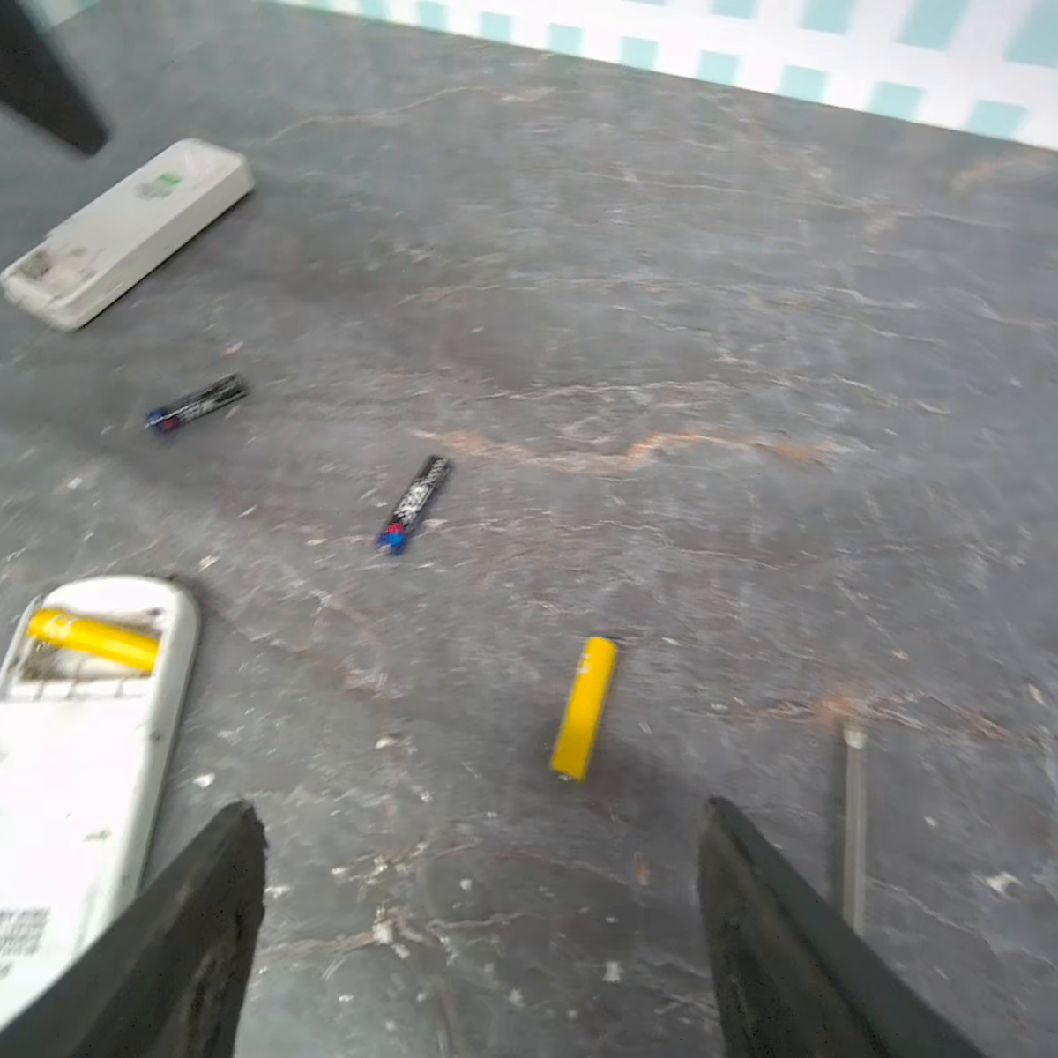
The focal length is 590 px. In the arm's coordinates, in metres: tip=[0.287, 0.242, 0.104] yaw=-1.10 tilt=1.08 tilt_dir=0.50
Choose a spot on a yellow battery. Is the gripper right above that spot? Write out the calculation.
Yellow battery: pixel (574, 747)
Where the gripper would land: (494, 892)
Error right in the picture ≈ 0.026 m
Error up in the picture ≈ 0.036 m
Picture right, in the arm's axes = (cos(yaw), sin(yaw)) = (cos(-1.10), sin(-1.10)) = (0.454, -0.891)
Picture up, in the arm's axes = (-sin(yaw), cos(yaw)) = (0.891, 0.454)
Move = error right × picture right + error up × picture up = 0.026 × (0.454, -0.891) + 0.036 × (0.891, 0.454) = (0.044, -0.007) m
New position = tip + move = (0.287, 0.242) + (0.044, -0.007) = (0.331, 0.235) m
Length of the move = √(0.044² + (-0.007)²) = 0.045 m
Lined up (within 0.02 m)? 0.045 ≥ 0.02, so no
